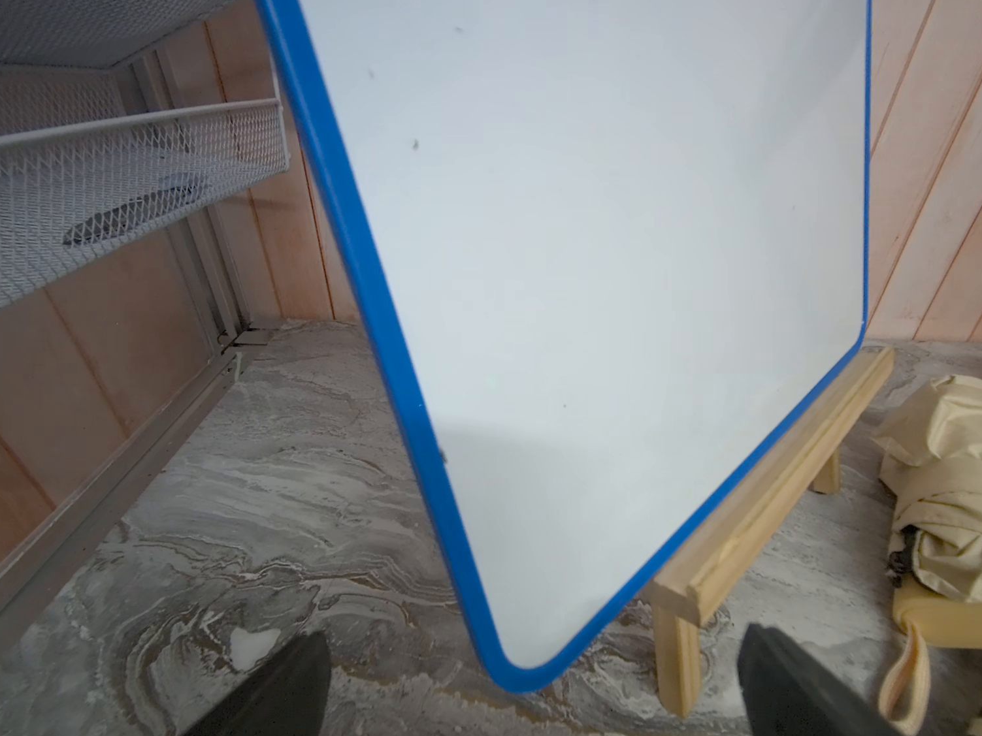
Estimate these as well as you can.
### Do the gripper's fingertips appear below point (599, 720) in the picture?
No

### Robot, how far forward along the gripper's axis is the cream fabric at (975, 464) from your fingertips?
Around 13.2 cm

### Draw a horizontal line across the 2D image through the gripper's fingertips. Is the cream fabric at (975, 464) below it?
No

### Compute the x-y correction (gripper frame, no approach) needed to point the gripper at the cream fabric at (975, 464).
Right by 23.6 cm, down by 4.7 cm

